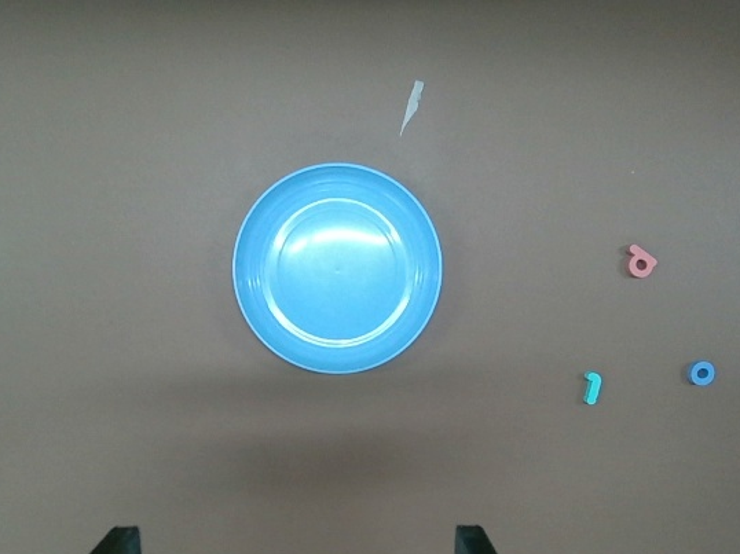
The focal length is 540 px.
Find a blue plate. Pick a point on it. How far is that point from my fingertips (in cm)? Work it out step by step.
Where the fingertips would meet: pixel (299, 537), depth ≈ 16.4 cm
Blue plate: pixel (336, 250), depth ≈ 51.9 cm
Ahead = object depth - fingertip depth = 51.9 - 16.4 = 35.5 cm
Right of the fingertips ≈ 1.4 cm
Down from the fingertips ≈ -14.5 cm
Total distance = sqrt(ahead^2 + right^2 + down^2) = sqrt(35.5^2 + 1.4^2 + (-14.5)^2) = 38.4 cm
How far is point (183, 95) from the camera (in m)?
0.507
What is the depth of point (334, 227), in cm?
51.7
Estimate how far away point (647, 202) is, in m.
0.525
